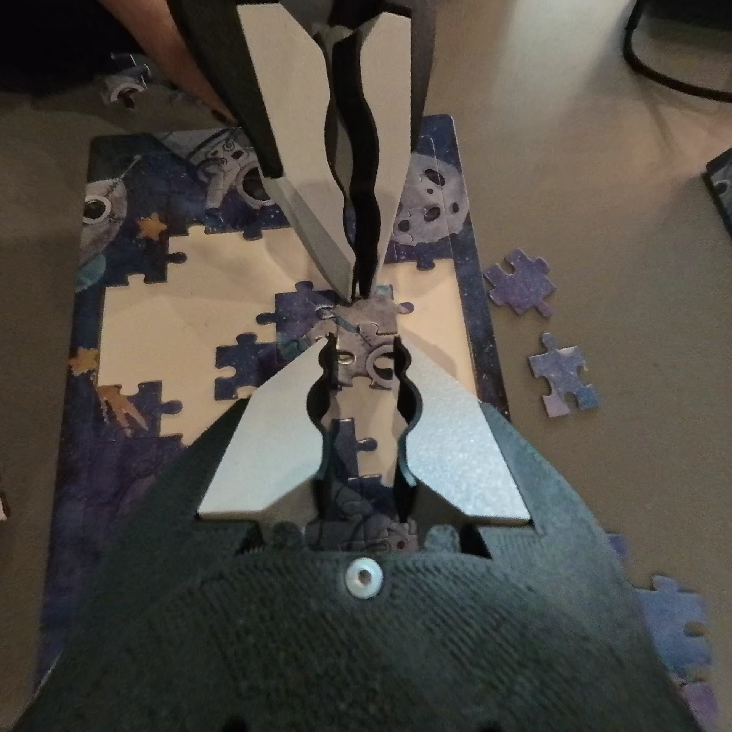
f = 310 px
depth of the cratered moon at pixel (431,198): 18 centimeters
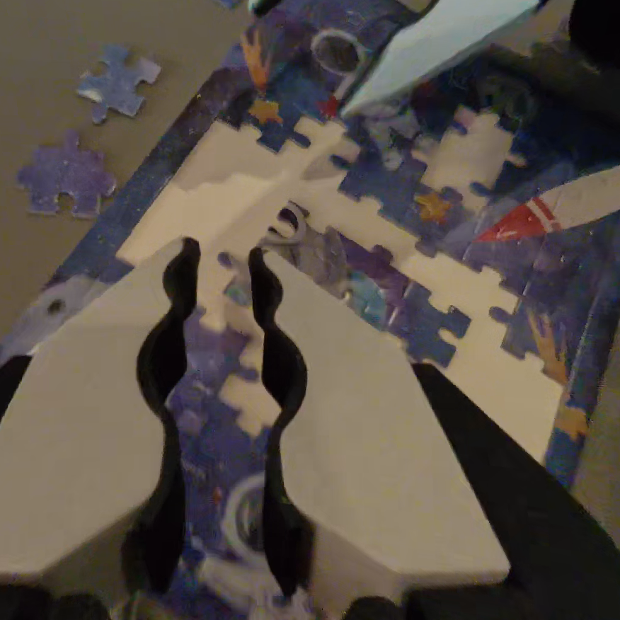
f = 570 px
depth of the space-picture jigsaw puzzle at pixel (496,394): 25 centimeters
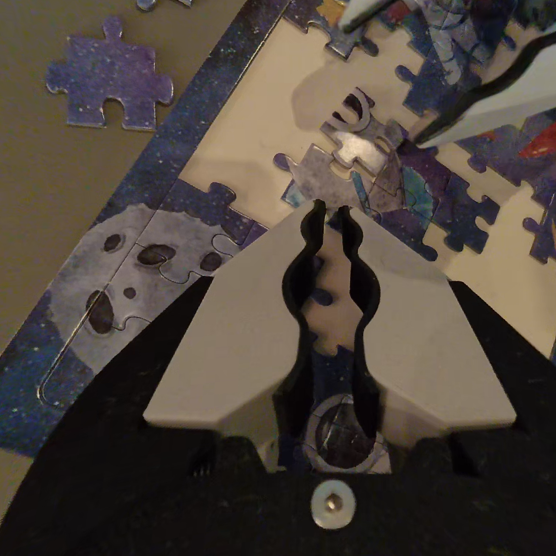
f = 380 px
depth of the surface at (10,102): 13 centimeters
